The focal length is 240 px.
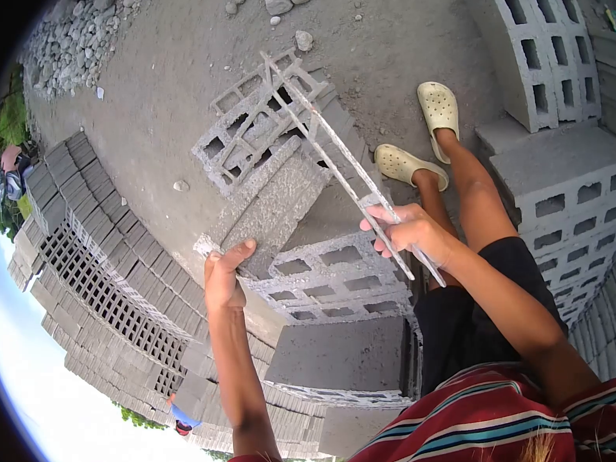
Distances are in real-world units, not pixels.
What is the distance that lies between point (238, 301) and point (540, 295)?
445 millimetres

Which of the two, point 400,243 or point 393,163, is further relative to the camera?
point 393,163

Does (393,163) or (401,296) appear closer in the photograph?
(401,296)

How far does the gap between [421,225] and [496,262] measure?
0.195 metres

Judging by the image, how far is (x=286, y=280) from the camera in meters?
0.558

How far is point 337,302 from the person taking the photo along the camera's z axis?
1.858ft

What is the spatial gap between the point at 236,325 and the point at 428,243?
254 mm

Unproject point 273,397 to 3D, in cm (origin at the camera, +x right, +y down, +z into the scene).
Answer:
(-53.1, 215.2, 257.9)

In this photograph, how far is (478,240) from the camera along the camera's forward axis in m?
0.311

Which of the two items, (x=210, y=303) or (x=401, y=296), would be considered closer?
(x=210, y=303)

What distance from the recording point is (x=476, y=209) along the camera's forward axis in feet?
1.064

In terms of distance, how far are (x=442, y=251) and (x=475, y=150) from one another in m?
0.653

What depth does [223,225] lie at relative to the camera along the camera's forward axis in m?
0.289

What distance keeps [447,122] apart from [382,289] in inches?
19.79

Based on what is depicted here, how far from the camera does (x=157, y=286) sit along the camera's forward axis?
170.9 centimetres

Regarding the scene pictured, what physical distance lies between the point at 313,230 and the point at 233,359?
0.941 feet

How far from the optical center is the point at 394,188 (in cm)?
85.2

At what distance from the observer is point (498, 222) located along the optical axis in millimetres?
296

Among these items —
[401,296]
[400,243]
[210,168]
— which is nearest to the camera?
[400,243]

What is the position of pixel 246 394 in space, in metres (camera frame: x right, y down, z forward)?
(-0.096, 0.229, 0.277)

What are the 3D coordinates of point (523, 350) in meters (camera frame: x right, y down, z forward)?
(0.264, 0.154, 0.182)

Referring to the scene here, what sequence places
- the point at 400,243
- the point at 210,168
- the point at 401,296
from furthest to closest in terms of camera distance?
the point at 210,168 → the point at 401,296 → the point at 400,243

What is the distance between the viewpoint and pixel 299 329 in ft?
2.318
